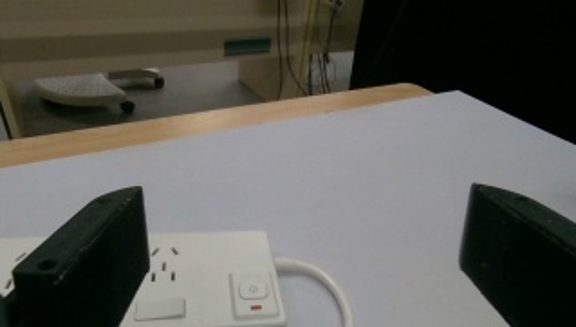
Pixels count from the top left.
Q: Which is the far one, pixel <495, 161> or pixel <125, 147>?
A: Pixel <495, 161> is farther.
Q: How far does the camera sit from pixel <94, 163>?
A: Looks like 393mm.
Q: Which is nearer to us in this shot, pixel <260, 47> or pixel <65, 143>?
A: Pixel <65, 143> is closest.
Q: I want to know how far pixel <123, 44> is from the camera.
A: The depth is 1358mm.
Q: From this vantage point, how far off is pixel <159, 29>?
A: It's 1399mm away.
